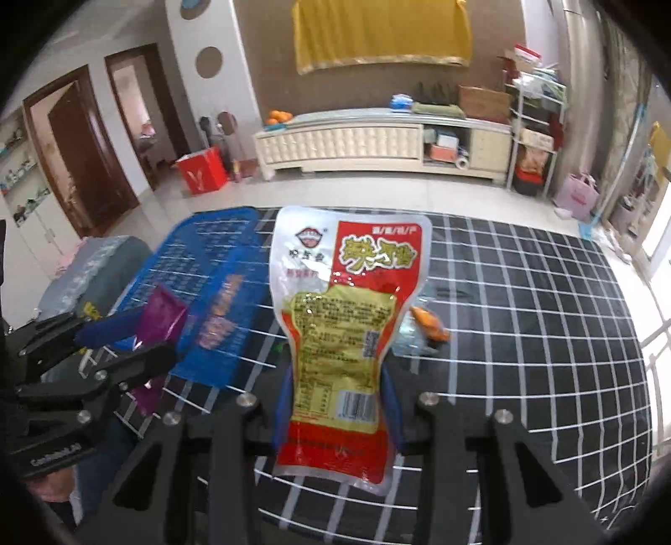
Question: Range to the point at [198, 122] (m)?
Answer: 1.662 m

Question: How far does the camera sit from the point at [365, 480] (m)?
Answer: 0.093 m

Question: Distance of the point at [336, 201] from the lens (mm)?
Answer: 1406 mm

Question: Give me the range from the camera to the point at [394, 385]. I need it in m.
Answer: 0.088 m

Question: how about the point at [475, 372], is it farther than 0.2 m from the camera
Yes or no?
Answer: Yes

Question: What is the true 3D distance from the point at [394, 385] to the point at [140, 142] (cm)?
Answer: 503.0 cm

